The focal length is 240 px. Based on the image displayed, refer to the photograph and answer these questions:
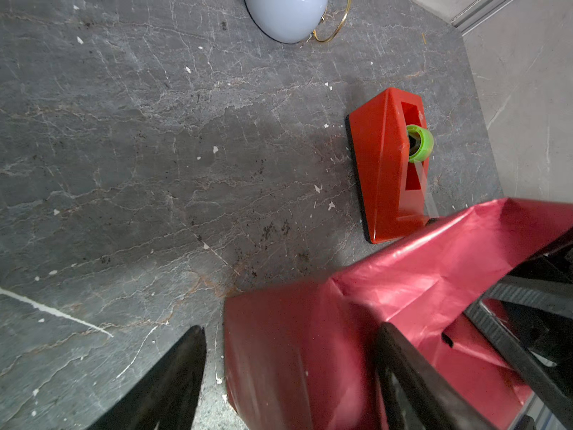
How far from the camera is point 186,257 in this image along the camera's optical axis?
187 millimetres

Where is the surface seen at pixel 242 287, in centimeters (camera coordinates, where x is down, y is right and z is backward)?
(5.6, -3.6, -20.5)

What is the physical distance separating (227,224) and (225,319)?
70 millimetres

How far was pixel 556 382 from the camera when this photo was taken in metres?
0.11

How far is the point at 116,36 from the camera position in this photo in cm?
18.2

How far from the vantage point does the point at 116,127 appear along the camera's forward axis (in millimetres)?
175

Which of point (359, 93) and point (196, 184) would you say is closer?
point (196, 184)

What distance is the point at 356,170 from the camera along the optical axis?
0.29 meters

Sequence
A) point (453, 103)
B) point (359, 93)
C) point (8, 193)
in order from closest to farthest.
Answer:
point (8, 193), point (359, 93), point (453, 103)

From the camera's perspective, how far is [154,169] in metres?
0.18

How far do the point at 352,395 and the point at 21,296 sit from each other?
0.604 ft

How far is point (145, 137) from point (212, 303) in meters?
0.13

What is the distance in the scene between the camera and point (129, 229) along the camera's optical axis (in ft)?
0.56

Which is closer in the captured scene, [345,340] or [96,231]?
[345,340]

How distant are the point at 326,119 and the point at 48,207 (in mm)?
257

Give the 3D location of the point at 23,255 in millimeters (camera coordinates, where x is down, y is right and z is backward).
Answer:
(22, -154, -144)

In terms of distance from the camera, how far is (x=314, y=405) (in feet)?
0.26
